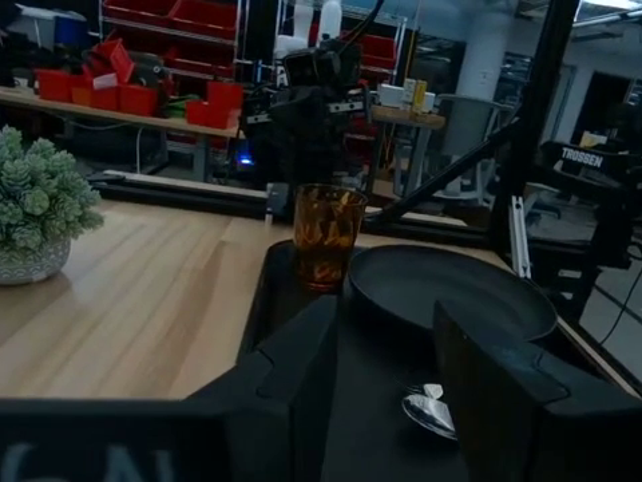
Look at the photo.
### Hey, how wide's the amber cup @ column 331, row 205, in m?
0.072 m

